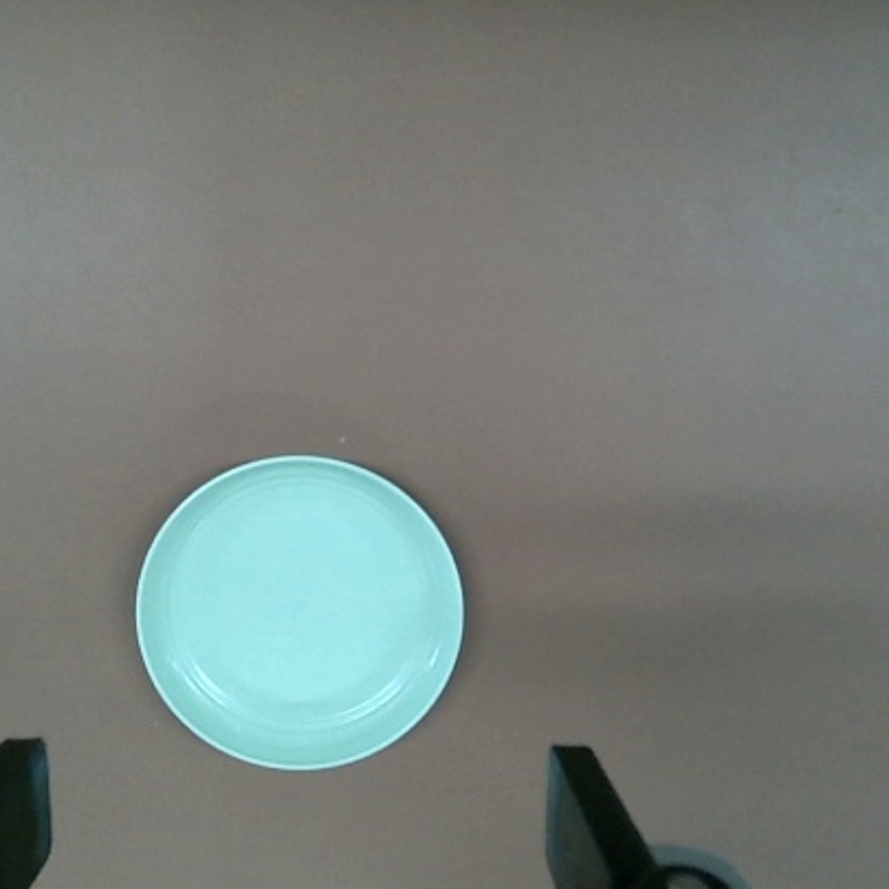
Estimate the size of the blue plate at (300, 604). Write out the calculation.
True size: about 19.8 cm
Edge pixels: (137, 612), (461, 612)
Size in pixels = 461 - 137 = 324 px
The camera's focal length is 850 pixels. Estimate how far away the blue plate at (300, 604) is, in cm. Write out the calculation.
Distance = focal length * true size / size in pixels = 850 * 19.8 / 324 = 51.9 cm
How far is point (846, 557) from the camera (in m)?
0.542
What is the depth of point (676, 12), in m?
0.496
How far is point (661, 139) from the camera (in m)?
0.506
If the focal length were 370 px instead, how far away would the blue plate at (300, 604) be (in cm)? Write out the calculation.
Distance = focal length * true size / size in pixels = 370 * 19.8 / 324 = 22.6 cm
